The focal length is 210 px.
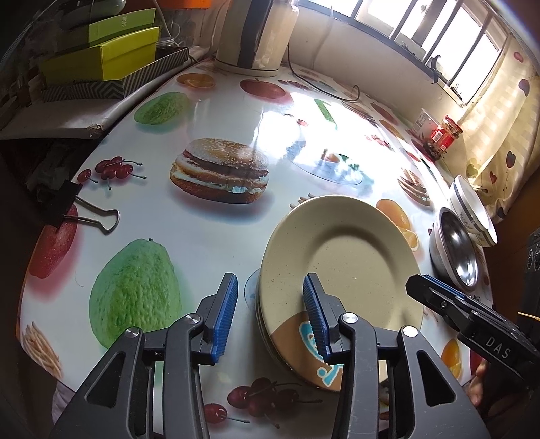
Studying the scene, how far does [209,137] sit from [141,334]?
0.670 feet

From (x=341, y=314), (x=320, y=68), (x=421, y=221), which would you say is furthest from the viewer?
(x=320, y=68)

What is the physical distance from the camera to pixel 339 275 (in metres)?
0.141

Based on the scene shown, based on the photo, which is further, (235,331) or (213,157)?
(213,157)

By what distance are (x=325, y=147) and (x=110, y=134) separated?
280 millimetres

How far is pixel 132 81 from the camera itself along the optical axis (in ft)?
0.707

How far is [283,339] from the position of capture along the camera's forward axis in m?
0.104

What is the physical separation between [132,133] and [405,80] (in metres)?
0.763

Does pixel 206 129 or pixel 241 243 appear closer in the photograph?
pixel 241 243

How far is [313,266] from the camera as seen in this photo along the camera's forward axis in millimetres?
138

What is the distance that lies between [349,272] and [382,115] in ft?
1.679

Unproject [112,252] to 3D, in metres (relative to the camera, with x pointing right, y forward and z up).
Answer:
(-0.120, 0.127, -0.020)

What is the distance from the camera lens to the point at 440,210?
21.1 centimetres

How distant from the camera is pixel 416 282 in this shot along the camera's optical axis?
12.7 centimetres

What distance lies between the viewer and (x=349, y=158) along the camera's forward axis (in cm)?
26.2

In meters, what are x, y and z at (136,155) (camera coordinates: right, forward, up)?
(-0.137, 0.174, 0.074)

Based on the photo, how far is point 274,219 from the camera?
179 millimetres
